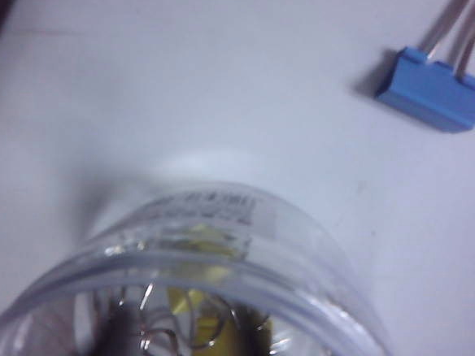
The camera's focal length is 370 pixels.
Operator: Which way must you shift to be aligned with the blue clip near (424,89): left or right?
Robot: The blue clip near (424,89)? right.
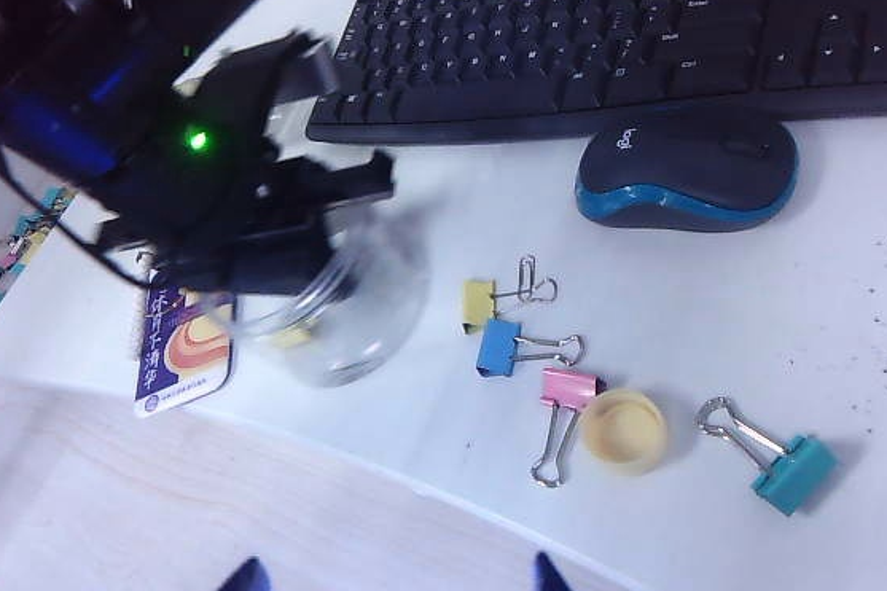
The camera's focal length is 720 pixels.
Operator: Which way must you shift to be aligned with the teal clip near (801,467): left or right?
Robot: The teal clip near (801,467)? right.
